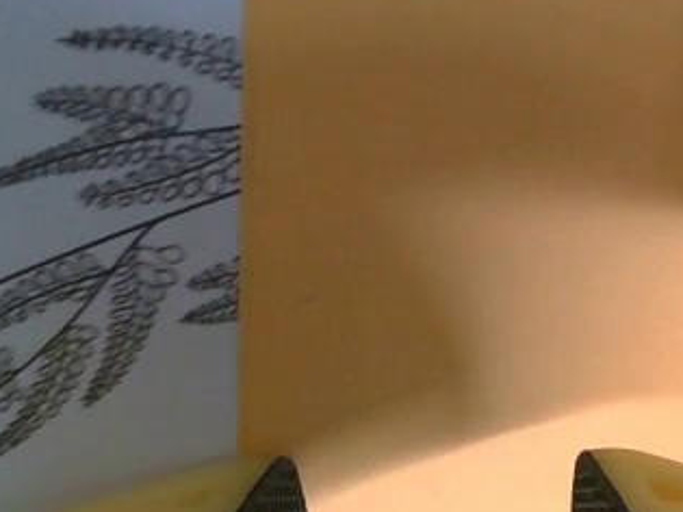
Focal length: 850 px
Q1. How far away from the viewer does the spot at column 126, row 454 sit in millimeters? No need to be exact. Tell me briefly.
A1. 88 millimetres from the camera.

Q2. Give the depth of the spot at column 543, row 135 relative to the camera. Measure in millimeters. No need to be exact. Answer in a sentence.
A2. I'd say 93 millimetres.

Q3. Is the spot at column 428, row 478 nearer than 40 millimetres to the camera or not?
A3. no

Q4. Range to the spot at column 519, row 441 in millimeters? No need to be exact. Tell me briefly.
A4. 108 millimetres from the camera.

